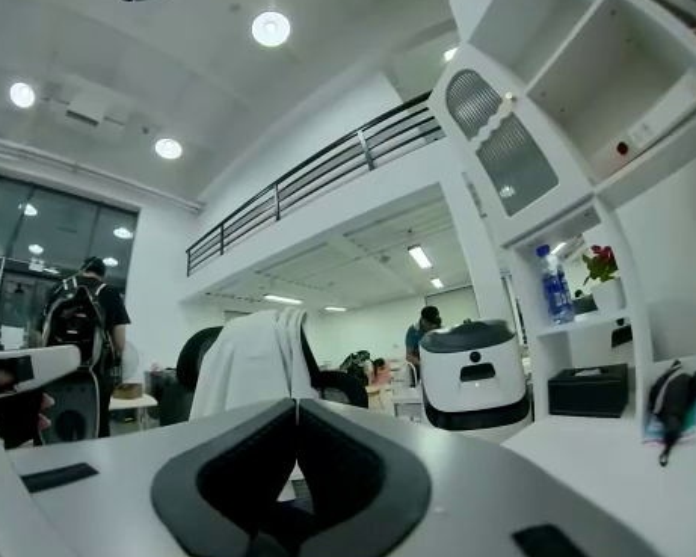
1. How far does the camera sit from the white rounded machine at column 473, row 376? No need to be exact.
Estimated at 102 centimetres.
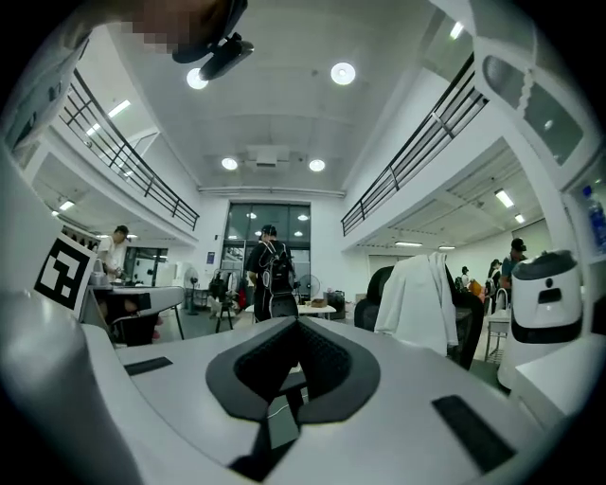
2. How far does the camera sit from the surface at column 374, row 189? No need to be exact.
Estimated at 360 centimetres.
